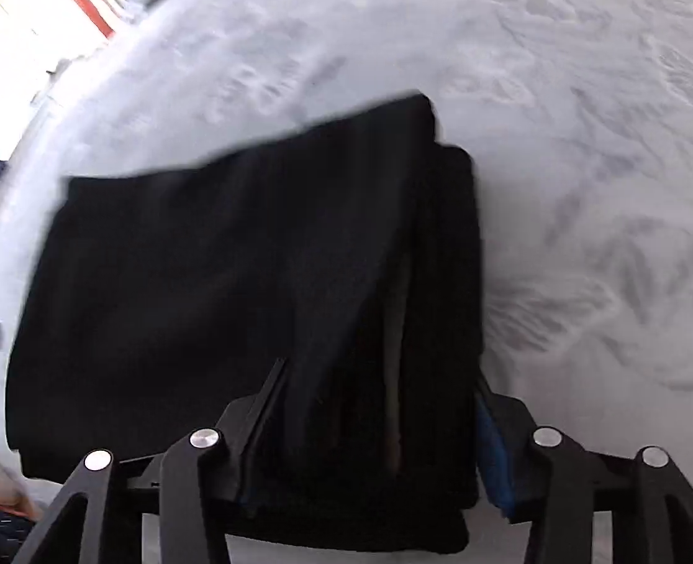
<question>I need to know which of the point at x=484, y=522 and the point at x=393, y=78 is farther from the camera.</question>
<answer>the point at x=393, y=78</answer>
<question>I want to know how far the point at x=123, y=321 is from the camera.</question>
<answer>18.8 centimeters</answer>
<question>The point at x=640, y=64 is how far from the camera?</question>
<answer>17.6 centimeters</answer>
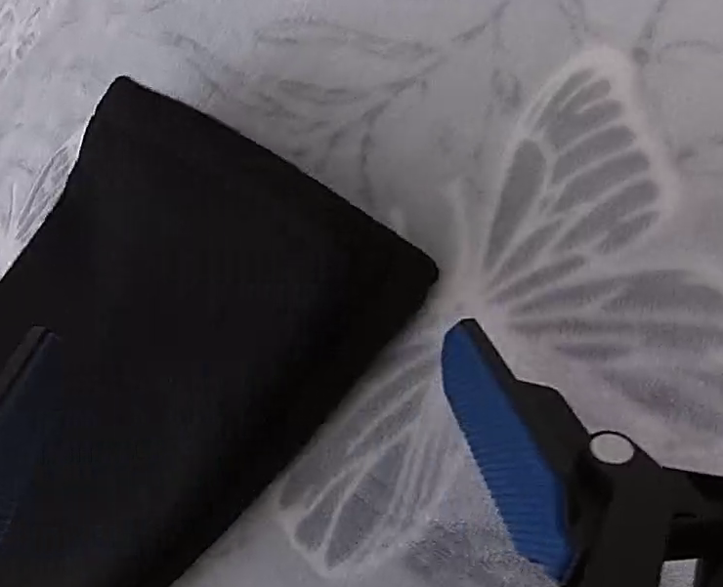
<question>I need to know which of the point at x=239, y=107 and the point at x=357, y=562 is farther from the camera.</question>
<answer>the point at x=239, y=107</answer>
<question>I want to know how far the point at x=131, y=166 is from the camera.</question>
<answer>18.5 centimeters</answer>
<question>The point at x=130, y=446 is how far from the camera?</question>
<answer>16.8 centimeters</answer>
